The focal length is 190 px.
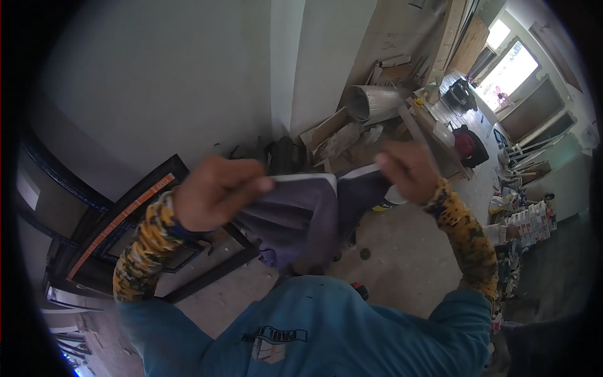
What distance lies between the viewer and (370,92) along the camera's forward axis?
127.4 cm

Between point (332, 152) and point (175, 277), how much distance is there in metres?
1.745

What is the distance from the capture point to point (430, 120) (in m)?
1.372

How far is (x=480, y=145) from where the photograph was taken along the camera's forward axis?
1168 millimetres

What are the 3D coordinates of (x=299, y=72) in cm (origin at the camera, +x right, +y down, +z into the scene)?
(-4.9, -50.5, 69.1)

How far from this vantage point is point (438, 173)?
0.750ft

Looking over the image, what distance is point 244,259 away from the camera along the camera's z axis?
131.0cm

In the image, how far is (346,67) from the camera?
832 millimetres

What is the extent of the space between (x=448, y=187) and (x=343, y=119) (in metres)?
1.382

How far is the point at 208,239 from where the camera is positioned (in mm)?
1208

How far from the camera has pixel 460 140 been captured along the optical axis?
124.8cm

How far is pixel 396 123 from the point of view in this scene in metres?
1.873

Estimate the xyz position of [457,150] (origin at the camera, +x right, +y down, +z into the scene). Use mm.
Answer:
(1283, -369, 1310)

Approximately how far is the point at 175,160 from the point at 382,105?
1522 millimetres

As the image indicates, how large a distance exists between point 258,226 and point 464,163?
71.52 inches

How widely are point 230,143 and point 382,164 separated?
115.0cm

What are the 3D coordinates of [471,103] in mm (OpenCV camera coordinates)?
(2335, -1299, 1831)

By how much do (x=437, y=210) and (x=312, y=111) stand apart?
0.906 metres
